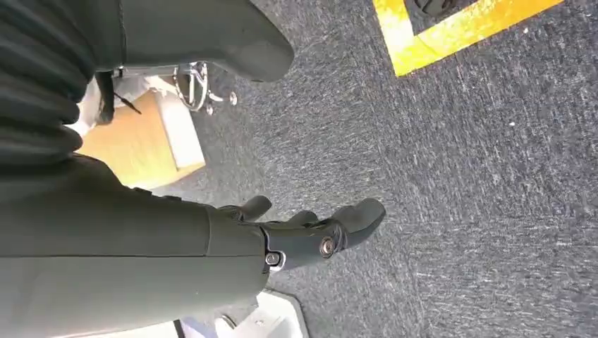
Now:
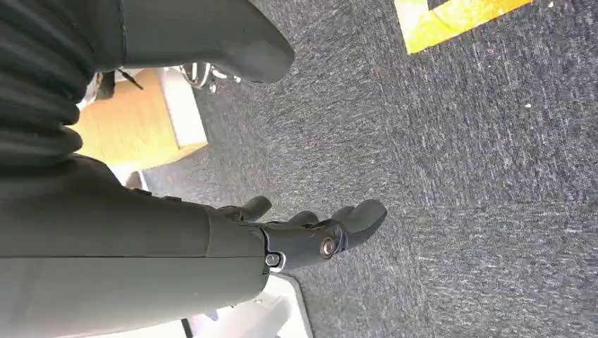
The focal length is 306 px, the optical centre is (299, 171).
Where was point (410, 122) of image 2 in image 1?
[401, 141]
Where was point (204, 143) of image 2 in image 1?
[202, 164]
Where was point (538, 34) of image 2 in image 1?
[516, 57]
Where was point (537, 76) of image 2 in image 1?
[519, 96]
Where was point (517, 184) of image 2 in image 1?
[507, 199]
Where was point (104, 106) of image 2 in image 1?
[104, 131]
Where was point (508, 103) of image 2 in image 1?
[493, 122]
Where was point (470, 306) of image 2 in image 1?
[469, 322]
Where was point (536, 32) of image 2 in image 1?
[514, 55]
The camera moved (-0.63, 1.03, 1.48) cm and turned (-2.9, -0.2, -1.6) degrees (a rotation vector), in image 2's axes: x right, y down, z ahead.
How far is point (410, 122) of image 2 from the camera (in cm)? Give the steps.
In image 1: (401, 141)
Lens distortion: small
Without the rotation = (401, 141) rotated by (2.9, 0.2, 1.6) degrees = (404, 128)
Parallax in x = 404 − 410 = -6 px, too small to triangulate
Depth by eye ≈ 62.2 cm
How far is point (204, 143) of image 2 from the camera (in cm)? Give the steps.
In image 1: (202, 164)
Lens distortion: small
Without the rotation = (202, 164) rotated by (2.9, 0.2, 1.6) degrees = (203, 146)
Parallax in y = 146 − 143 = 3 px, too small to triangulate
Depth by eye ≈ 133.6 cm
